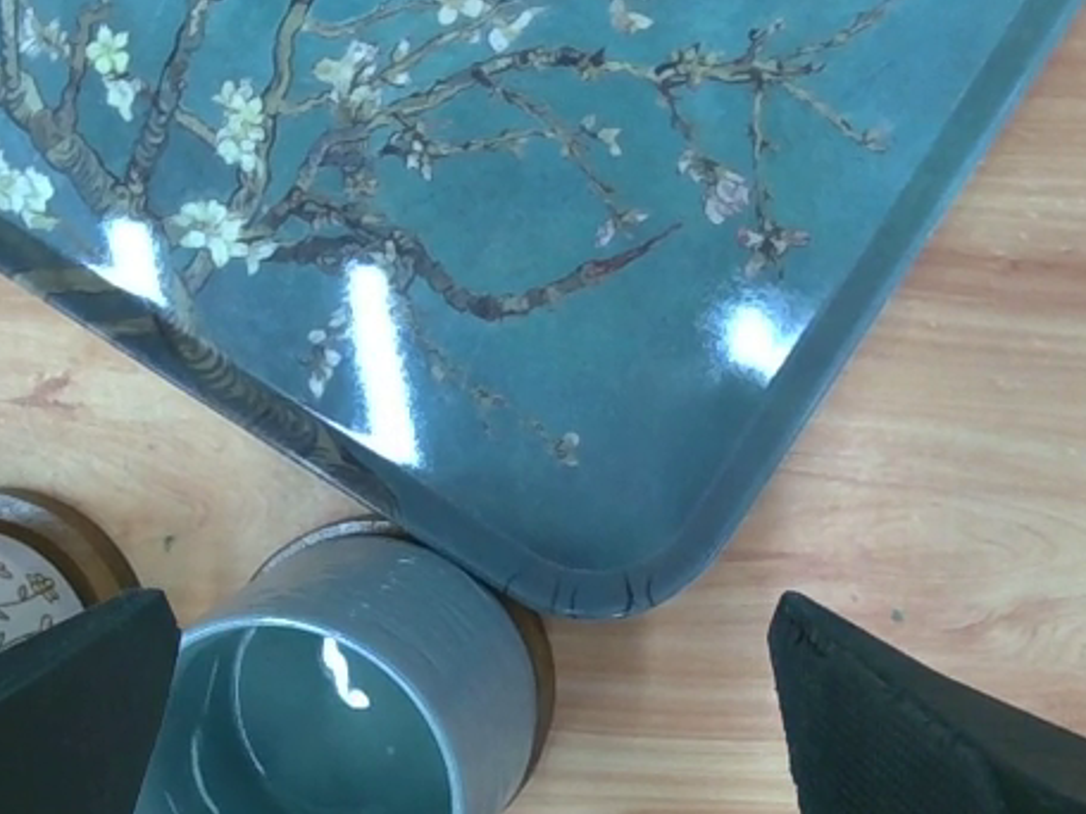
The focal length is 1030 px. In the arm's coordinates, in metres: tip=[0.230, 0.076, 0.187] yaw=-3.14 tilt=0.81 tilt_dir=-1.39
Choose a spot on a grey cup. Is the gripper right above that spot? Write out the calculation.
Grey cup: pixel (344, 748)
Going straight down, the gripper lands at: (585, 505)
Offset right in the picture ≈ -0.075 m
Offset up in the picture ≈ -0.079 m
Picture right, in the arm's axes = (cos(yaw), sin(yaw)) = (cos(-3.14), sin(-3.14)) = (-1.000, -0.002)
Picture up, in the arm's axes = (-sin(yaw), cos(yaw)) = (0.002, -1.000)
Move = offset right × picture right + offset up × picture up = -0.075 × (-1.000, -0.002) + (-0.079) × (0.002, -1.000) = (0.075, 0.079) m
New position = tip + move = (0.230, 0.076) + (0.075, 0.079) = (0.305, 0.155) m
Distance to move = √(0.075² + 0.079²) = 0.109 m
Lined up (within 0.02 m)? 0.109 ≥ 0.02, so no
